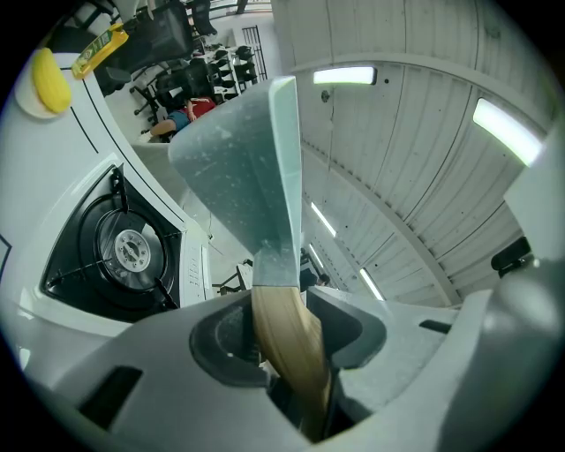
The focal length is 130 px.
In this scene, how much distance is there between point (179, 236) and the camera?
10.70 inches

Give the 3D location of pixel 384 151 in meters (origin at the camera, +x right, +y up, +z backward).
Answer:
(1.389, 1.006, -1.452)

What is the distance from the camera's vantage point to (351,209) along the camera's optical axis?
2722mm

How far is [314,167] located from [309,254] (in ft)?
10.64

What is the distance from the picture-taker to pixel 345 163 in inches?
92.01

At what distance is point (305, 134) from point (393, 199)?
2762mm

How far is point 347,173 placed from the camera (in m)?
2.34

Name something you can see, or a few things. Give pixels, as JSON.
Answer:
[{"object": "pan", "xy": [235, 167]}, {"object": "handle", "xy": [286, 340]}]

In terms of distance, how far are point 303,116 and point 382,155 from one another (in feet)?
7.95

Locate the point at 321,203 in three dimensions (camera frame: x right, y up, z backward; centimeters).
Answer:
(116.0, 63.0, -397.2)

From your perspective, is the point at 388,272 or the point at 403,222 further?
the point at 388,272

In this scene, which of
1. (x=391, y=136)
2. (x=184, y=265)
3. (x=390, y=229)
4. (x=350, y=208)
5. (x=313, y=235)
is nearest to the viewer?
(x=184, y=265)

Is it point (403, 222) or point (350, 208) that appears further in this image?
point (350, 208)

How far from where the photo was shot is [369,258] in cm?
266.9

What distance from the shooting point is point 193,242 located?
1.048 ft

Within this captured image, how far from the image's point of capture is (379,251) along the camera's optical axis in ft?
7.55

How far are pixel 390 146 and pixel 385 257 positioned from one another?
1.95 metres

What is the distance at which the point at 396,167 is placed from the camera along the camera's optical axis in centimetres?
137.8
